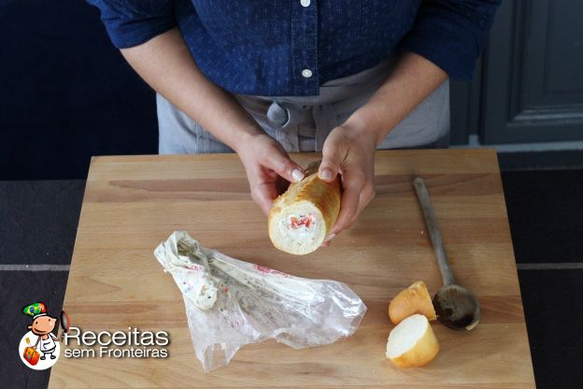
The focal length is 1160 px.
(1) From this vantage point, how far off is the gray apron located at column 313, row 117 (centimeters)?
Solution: Close to 175.7 centimeters.
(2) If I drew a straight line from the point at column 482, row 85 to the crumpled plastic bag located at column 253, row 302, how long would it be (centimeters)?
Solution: About 96.5 centimeters apart.
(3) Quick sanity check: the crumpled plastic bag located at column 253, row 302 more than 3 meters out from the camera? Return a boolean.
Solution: false
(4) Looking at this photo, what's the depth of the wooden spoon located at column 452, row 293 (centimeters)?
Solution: Somewhere near 145.9 centimeters.
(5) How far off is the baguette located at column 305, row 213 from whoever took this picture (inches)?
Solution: Maybe 56.7 inches.
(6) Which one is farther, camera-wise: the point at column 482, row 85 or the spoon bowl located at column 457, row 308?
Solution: I think the point at column 482, row 85.
